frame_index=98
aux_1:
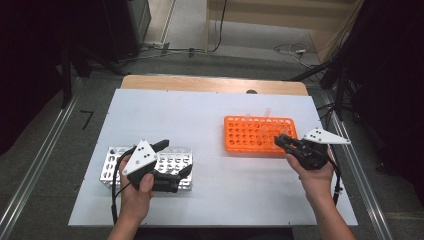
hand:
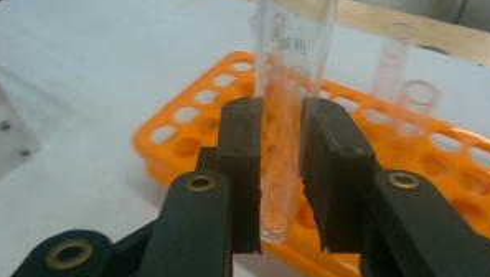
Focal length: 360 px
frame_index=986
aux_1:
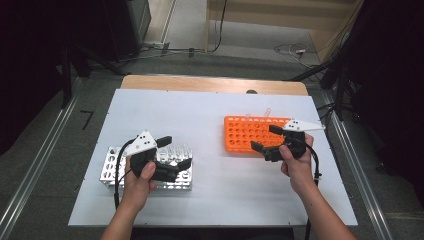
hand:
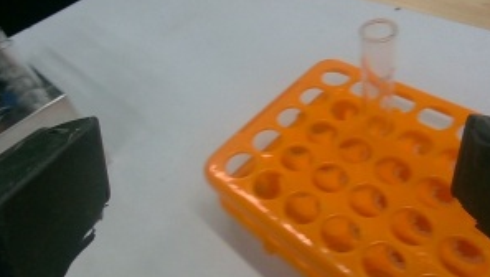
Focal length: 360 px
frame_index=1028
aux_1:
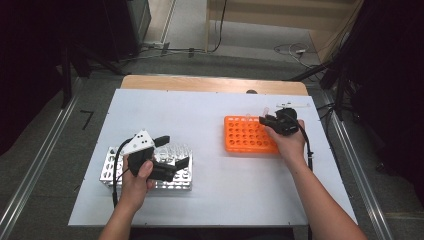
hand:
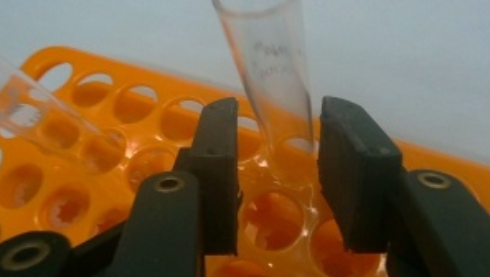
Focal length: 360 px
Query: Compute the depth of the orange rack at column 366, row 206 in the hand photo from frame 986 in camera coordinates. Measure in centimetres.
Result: 17.2cm
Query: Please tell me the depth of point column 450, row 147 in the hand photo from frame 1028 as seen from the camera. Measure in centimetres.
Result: 16.3cm
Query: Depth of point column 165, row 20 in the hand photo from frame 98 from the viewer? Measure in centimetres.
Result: 44.6cm
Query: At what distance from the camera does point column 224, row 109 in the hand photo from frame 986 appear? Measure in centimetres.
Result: 30.9cm
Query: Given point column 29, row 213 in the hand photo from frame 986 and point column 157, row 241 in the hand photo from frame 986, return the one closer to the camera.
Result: point column 29, row 213 in the hand photo from frame 986
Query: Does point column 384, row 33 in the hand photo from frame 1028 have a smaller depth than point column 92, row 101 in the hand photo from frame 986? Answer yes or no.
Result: yes
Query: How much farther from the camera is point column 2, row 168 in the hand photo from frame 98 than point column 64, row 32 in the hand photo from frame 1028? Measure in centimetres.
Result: 4.2cm
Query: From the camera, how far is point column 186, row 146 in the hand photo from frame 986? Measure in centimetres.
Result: 28.9cm
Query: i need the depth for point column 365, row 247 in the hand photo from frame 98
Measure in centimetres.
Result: 7.9cm
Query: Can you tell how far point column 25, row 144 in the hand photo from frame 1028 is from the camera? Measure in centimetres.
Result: 14.0cm
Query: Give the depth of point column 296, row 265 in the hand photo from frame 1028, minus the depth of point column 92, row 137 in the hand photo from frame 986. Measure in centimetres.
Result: 2.0cm
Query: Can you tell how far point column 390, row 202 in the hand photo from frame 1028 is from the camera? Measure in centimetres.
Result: 7.5cm
